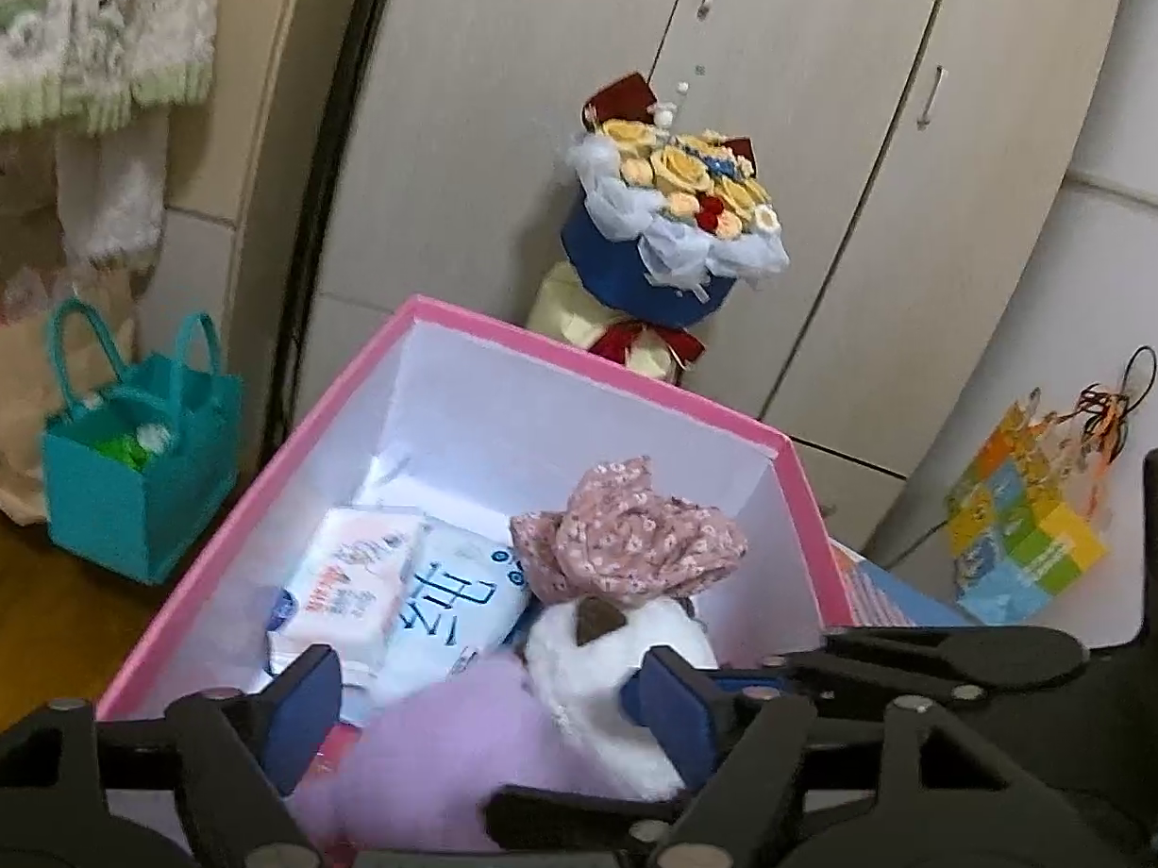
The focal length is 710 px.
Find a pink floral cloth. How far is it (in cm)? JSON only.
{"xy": [629, 544], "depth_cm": 25.7}
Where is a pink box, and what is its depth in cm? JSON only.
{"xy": [473, 421], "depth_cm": 36.5}
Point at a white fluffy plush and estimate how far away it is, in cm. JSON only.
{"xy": [578, 680], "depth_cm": 24.1}
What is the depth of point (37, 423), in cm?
83.9
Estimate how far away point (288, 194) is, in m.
1.085
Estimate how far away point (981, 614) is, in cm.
72.9
